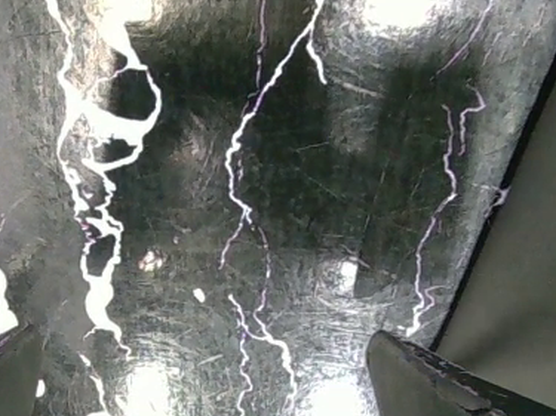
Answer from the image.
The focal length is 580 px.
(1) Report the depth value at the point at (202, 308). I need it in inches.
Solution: 6.7
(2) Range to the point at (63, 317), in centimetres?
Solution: 17.2
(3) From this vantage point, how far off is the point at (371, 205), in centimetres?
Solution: 15.6
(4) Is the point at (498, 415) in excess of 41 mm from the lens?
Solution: Yes
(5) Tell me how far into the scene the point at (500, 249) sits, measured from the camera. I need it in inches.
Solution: 6.3
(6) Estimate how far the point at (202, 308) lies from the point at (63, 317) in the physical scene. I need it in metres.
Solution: 0.045
